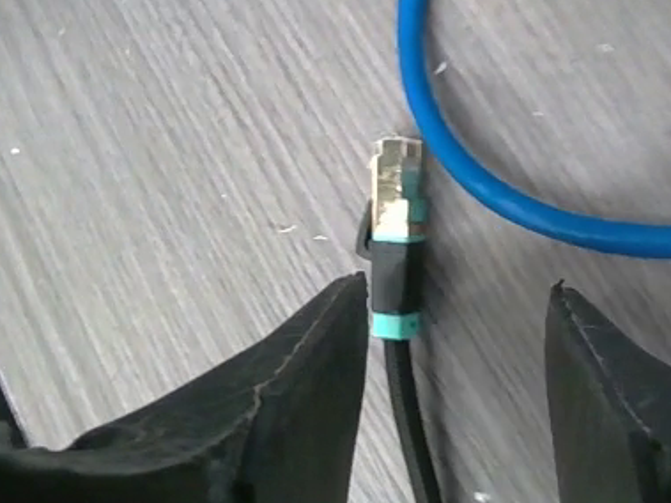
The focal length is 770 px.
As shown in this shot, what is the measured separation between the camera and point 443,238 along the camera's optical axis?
0.169 meters

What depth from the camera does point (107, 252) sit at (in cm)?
22.7

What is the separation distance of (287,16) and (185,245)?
0.066 m

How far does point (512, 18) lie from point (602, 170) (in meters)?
0.038

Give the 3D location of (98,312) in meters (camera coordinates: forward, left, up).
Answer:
(0.231, 0.065, -0.017)

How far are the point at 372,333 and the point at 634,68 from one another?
8.3 cm

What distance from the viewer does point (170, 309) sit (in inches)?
8.48

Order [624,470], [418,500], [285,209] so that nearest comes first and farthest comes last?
[624,470] < [418,500] < [285,209]

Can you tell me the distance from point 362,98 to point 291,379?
95 millimetres

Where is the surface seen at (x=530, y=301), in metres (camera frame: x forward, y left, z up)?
(0.159, -0.041, -0.011)

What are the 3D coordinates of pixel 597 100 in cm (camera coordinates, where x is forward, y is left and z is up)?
(14.7, -5.3, 3.1)

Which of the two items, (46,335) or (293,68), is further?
(46,335)

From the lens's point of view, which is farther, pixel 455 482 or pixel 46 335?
pixel 46 335

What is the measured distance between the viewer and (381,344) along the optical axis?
180mm

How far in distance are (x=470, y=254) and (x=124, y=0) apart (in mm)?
121

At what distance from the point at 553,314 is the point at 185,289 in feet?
0.368

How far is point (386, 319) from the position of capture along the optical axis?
0.166 m

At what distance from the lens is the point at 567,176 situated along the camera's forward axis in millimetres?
152

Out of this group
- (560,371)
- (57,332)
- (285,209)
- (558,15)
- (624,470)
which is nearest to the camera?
(624,470)

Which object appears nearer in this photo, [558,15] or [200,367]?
[558,15]

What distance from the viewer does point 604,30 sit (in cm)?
14.5

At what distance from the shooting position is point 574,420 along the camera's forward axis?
0.107 metres

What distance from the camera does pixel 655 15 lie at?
139 millimetres
